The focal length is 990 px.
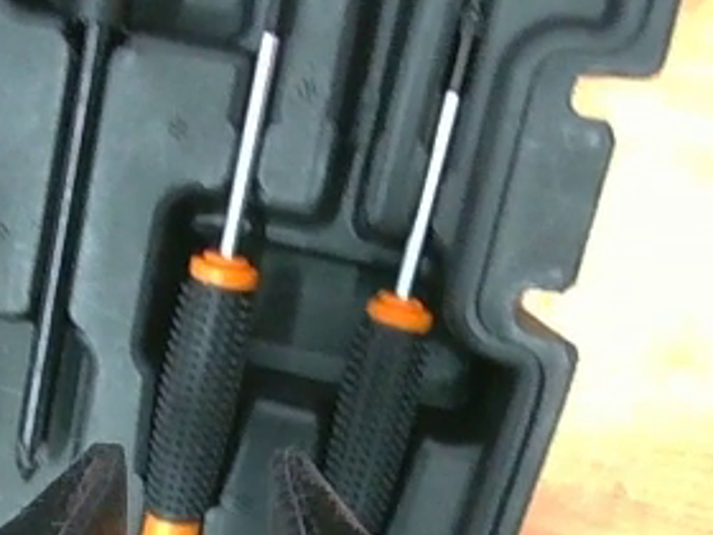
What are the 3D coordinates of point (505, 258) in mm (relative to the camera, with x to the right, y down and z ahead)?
(22, -1, 156)

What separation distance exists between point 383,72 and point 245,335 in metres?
0.05

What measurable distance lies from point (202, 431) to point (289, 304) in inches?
1.05

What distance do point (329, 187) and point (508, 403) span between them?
0.05m

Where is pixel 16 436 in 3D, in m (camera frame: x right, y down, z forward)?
(-0.063, 0.031, 0.175)

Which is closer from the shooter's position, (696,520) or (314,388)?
(314,388)

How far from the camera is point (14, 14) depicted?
0.530 ft

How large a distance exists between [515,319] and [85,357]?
7.5cm

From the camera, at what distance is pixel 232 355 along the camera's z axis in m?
0.17

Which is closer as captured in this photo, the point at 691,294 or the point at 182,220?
the point at 182,220

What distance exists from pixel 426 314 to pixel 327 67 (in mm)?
43

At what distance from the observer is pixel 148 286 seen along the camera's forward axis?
168 mm

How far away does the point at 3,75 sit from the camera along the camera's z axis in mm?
163

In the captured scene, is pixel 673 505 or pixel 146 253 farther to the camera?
pixel 673 505

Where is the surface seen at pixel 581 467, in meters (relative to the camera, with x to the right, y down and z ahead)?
(0.043, 0.039, 0.195)

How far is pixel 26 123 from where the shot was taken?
16.4 cm

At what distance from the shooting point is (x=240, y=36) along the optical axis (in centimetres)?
16.7

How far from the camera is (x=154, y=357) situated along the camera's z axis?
17.1 centimetres

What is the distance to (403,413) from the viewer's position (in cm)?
16.8

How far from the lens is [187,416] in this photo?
169mm
